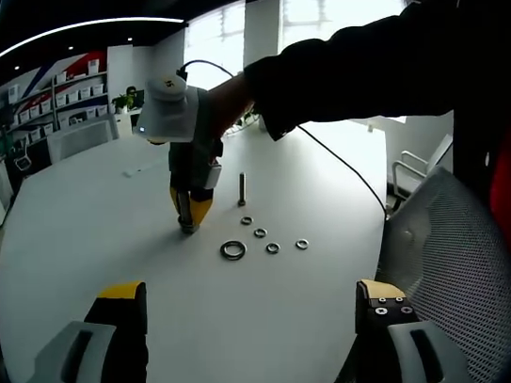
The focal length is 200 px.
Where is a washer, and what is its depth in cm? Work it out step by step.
Location: (232, 257)
Edge pixels: (220, 250), (246, 250)
Span in pixels = 246 − 220 = 26 px
Physical span ≈ 3.6 cm
Depth = focal length × physical span ÷ span in pixels = 200 × 3.6 ÷ 26 = 27.7 cm
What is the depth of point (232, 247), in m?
0.280
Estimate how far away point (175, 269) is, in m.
0.239
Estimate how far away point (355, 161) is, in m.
0.625
